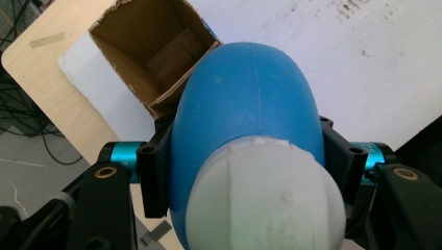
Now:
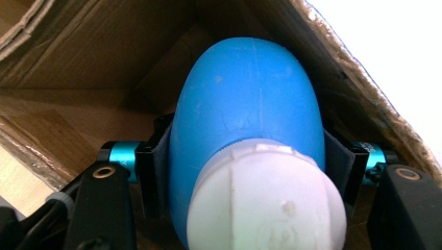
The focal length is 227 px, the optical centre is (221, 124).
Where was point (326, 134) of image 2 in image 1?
on the gripper
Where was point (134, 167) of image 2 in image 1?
on the gripper
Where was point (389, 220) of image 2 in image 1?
on the gripper
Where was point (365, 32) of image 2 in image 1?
[319, 80]
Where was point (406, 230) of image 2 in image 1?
on the gripper
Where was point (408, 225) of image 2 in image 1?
on the gripper
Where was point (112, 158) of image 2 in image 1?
on the gripper
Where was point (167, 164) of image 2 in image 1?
on the gripper
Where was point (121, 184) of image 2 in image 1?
on the gripper
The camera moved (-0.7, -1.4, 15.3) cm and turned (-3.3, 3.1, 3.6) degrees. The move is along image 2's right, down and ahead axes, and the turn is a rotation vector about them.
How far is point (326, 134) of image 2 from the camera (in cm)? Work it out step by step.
In image 1: it moves with the camera, so can't triangulate
Depth ~ 9.1 cm
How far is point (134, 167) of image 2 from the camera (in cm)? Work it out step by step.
In image 1: it moves with the camera, so can't triangulate
Depth ~ 7.7 cm
